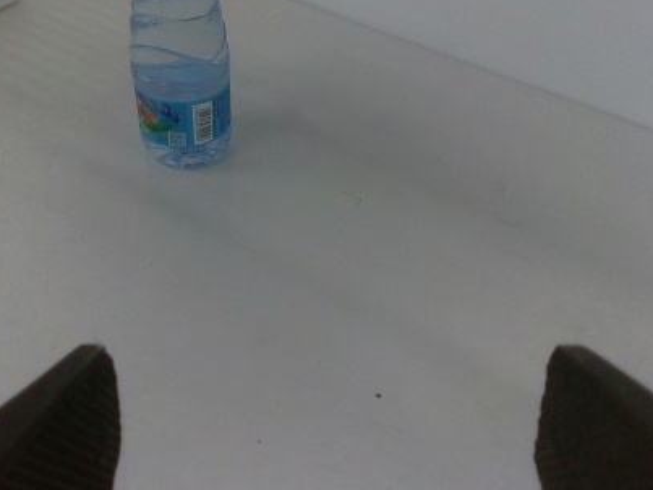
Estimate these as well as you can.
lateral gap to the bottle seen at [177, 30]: 7.9 centimetres to the left
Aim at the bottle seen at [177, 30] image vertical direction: Up
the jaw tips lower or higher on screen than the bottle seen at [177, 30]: Lower
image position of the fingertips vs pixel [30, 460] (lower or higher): Higher
